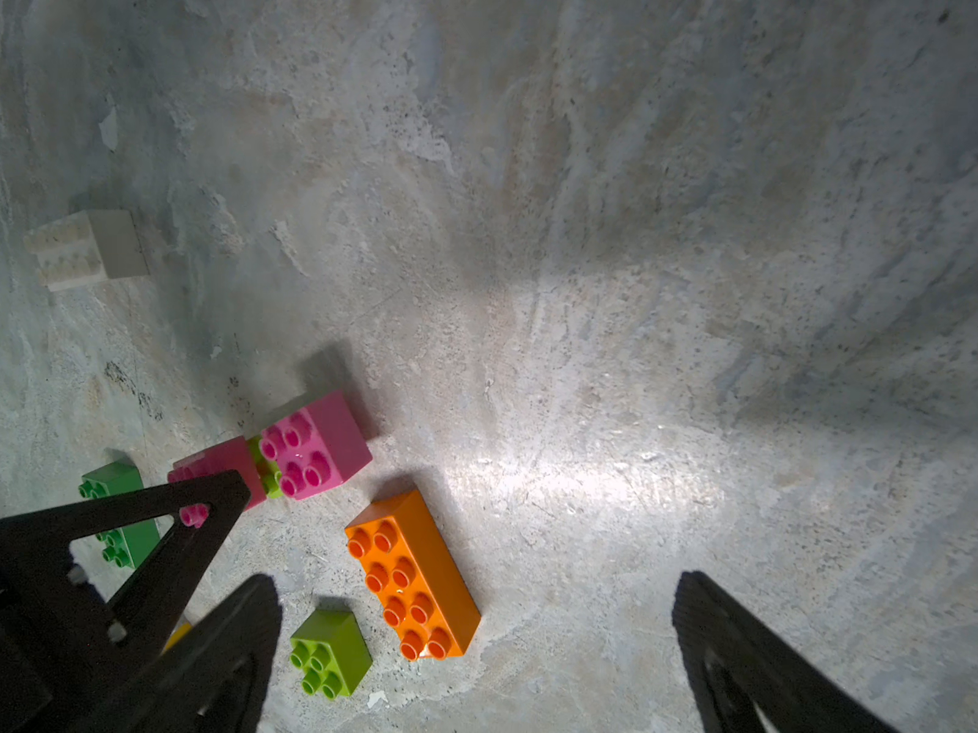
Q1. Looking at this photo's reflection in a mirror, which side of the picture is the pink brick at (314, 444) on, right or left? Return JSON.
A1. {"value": "right"}

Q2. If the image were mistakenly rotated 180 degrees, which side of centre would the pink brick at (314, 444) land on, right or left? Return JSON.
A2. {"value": "right"}

